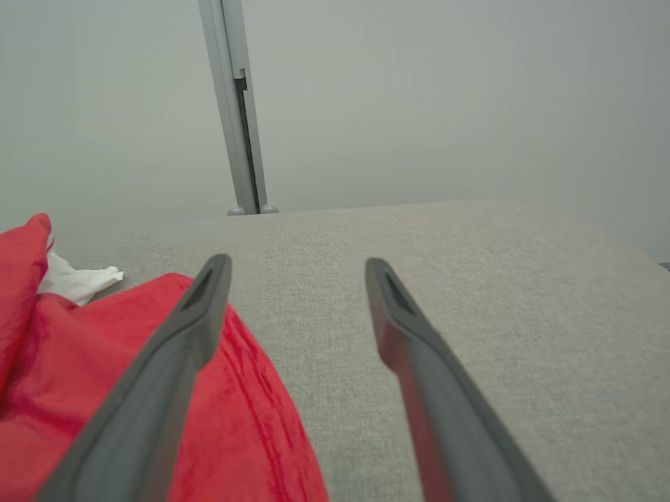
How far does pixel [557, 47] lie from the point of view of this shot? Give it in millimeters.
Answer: 571 millimeters.
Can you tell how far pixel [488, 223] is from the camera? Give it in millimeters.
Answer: 368 millimeters.
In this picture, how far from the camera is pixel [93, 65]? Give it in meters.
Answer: 0.538 meters.
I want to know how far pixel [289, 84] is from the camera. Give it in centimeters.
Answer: 58.0 centimeters.
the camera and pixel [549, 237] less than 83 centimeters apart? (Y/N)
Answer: Y.
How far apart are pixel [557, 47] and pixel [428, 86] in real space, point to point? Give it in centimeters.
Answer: 21.0 centimeters.
